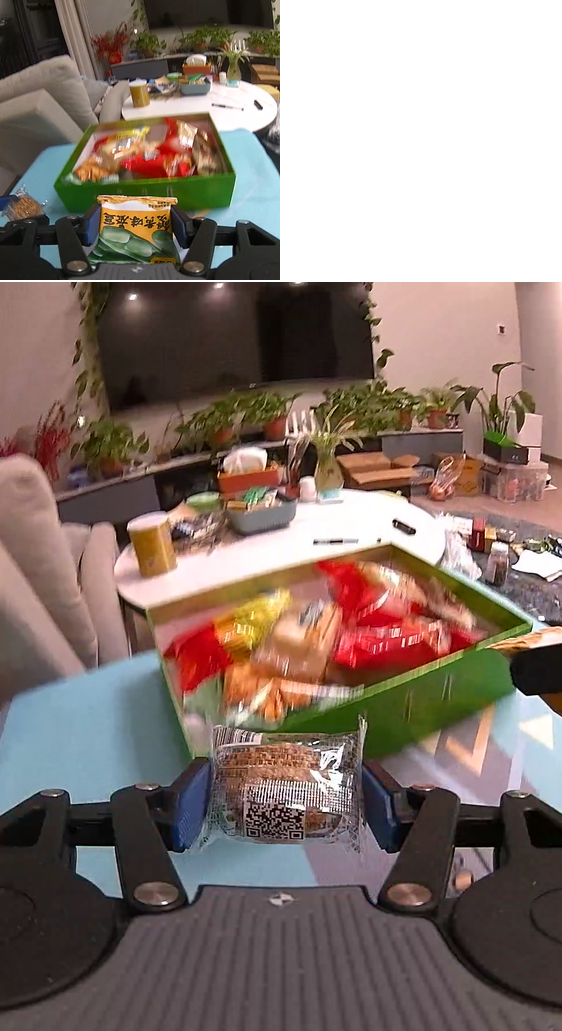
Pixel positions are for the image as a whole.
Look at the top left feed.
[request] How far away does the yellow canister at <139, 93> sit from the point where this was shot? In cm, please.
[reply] 86.0 centimetres.
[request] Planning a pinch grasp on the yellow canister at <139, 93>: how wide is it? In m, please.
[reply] 0.079 metres.
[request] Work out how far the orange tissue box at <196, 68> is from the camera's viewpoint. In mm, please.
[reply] 1047 millimetres.
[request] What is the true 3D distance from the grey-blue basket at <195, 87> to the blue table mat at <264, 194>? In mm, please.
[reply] 738 millimetres.
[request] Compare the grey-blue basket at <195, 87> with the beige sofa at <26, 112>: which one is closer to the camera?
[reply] The beige sofa.
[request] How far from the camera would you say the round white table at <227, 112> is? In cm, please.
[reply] 72.0 centimetres.
